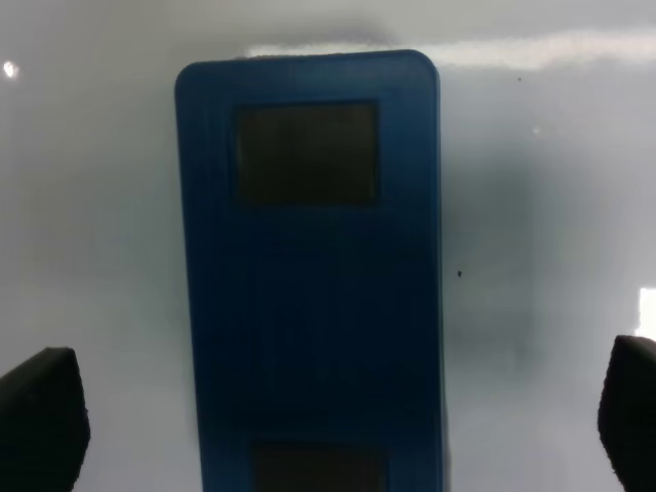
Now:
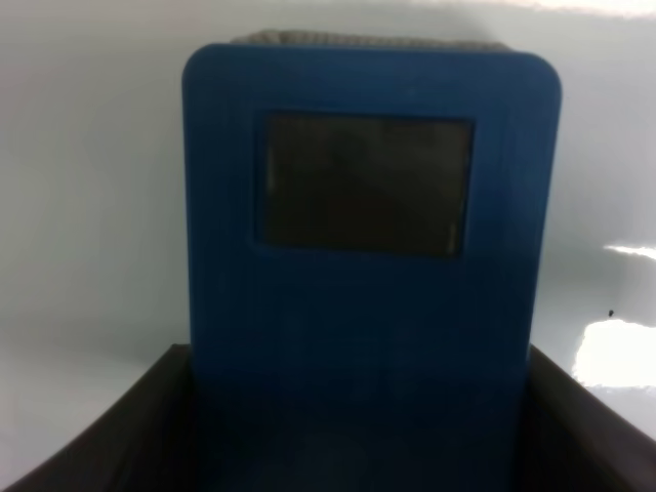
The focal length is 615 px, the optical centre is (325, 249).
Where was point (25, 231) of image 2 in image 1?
[15, 248]
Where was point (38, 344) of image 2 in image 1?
[28, 338]
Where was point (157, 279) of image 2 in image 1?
[114, 278]
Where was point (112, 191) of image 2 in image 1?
[77, 211]
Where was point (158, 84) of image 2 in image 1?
[107, 128]
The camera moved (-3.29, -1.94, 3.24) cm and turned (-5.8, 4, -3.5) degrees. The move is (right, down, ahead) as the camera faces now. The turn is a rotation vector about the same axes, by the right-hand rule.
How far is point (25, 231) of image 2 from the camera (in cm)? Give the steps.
Match in image 1: (15, 248)
Lens distortion: small
With the camera's turn undone = (15, 248) rotated by (5.8, -4, 3.5) degrees = (-41, 163)
Disparity in y = 163 - 231 = -68 px
Pixels from centre = 163 - 249 = -86 px
Depth = (focal length × move down - pixels from centre × move ahead) / disparity = (615 × (-1.94) - (-86) × 3.24) / (-68) = (-1193.1 - (-278.64)) / (-68) = -914.46 / (-68) = 13.4 cm
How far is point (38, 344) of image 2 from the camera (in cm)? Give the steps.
Match in image 1: (28, 338)
Lens distortion: small
With the camera's turn undone = (28, 338) rotated by (5.8, -4, 3.5) degrees = (-27, 257)
Disparity in y = 257 - 344 = -87 px
Pixels from centre = 257 - 249 = 8 px
Depth = (focal length × move down - pixels from centre × move ahead) / disparity = (615 × (-1.94) - 8 × 3.24) / (-87) = (-1193.1 - 25.92) / (-87) = -1219.02 / (-87) = 14.0 cm
